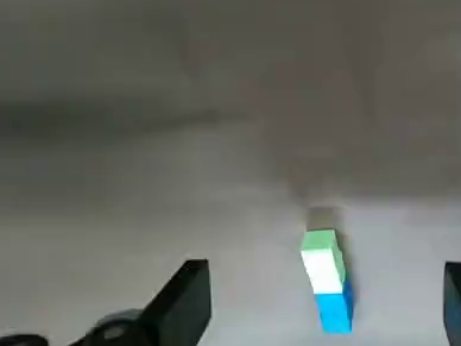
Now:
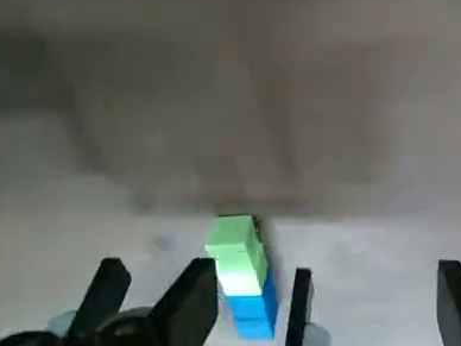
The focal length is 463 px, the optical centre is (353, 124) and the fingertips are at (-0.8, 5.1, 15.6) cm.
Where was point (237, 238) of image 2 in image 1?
[324, 244]
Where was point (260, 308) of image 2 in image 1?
[341, 304]
